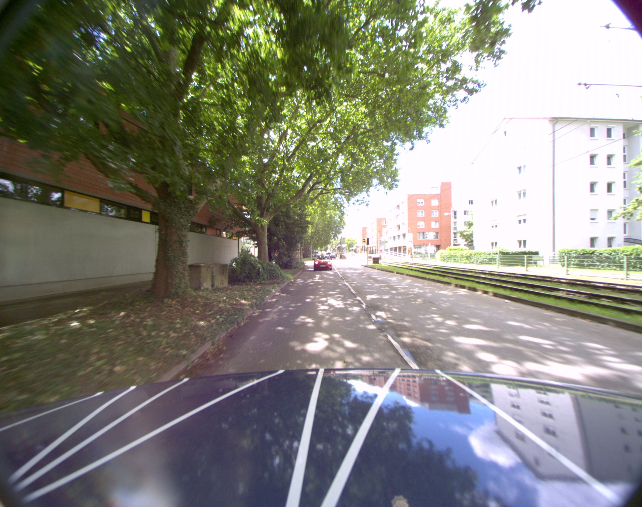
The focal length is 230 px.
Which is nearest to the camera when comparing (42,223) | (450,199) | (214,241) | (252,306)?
(252,306)

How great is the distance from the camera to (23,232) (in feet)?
23.3

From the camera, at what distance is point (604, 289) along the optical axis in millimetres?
9715

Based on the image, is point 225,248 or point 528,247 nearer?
point 225,248

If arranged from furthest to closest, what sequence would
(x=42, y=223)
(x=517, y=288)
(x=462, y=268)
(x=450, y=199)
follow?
(x=450, y=199) → (x=462, y=268) → (x=517, y=288) → (x=42, y=223)

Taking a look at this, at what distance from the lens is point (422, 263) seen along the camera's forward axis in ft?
97.5

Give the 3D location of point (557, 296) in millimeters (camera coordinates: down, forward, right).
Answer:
(1533, 8508, 8868)

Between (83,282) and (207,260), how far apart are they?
9.49 meters

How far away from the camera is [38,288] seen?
747 centimetres

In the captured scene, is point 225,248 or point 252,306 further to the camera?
point 225,248

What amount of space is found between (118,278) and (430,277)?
1595 cm

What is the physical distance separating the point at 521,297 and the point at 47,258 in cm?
1683

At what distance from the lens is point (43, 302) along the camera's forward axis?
7192 millimetres

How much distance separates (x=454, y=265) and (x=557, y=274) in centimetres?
1057

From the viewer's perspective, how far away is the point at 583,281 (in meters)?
11.4

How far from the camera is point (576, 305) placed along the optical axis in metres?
6.58

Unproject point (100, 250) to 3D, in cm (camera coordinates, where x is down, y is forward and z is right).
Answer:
(-25, 956, -941)

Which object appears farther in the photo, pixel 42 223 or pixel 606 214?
pixel 606 214

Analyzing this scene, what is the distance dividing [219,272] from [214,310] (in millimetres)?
3608

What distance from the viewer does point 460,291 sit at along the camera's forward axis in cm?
885

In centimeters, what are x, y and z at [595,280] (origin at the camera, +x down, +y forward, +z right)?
(121, 1124, 1365)

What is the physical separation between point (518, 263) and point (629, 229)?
1560 cm

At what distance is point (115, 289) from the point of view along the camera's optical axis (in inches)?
390
